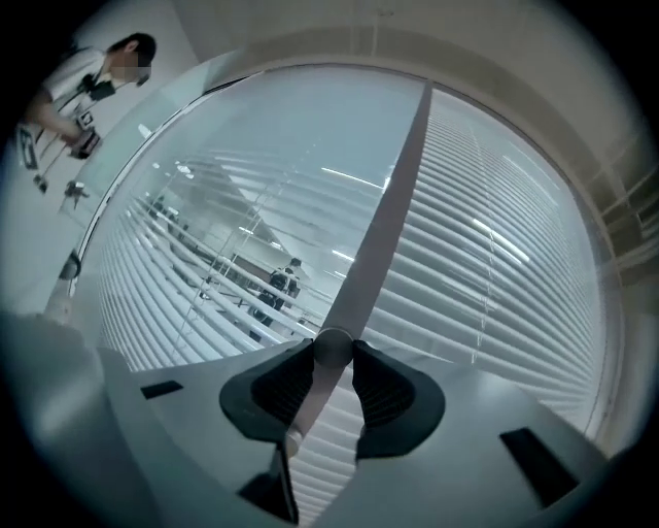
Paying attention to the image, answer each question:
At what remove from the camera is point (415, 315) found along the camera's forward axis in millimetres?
122

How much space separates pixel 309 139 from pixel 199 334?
0.330m

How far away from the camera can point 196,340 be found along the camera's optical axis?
0.130 meters

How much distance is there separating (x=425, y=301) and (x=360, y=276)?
2.62 inches

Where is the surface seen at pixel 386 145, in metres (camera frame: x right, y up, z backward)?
(0.092, 0.189, -0.211)

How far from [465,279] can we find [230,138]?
1.640 feet

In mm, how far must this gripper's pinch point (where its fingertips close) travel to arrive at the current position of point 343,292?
36

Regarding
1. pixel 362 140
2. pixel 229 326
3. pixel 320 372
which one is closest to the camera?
pixel 320 372

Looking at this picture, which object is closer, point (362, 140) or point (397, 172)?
point (397, 172)

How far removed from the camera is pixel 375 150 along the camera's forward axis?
0.685 feet

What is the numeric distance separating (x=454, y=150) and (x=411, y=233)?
22.2cm

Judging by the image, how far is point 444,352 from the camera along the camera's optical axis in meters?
0.110

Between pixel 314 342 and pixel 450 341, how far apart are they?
12.3cm

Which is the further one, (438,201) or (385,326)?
(438,201)

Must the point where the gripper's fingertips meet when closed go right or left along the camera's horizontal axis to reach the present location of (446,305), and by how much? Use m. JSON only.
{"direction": "right", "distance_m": 0.116}

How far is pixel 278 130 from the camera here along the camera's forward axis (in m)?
0.252

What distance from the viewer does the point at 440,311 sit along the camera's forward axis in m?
0.122

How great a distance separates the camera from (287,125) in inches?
10.08

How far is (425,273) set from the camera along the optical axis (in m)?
0.133

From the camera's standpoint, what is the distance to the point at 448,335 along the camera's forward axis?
114 mm

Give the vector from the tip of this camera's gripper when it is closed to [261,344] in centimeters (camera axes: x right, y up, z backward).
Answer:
(-6.0, -2.7, -2.5)

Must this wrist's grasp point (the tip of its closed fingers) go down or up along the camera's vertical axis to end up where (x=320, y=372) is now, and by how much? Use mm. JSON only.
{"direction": "down", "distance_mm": 29}

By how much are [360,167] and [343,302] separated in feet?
0.614

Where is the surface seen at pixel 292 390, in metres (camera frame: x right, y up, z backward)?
(-0.022, -0.076, -0.075)

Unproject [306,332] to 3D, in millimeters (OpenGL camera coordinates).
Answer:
(-22, -66, -137)

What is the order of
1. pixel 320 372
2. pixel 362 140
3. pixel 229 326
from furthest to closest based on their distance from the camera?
pixel 362 140, pixel 229 326, pixel 320 372

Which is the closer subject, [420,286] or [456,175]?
[420,286]
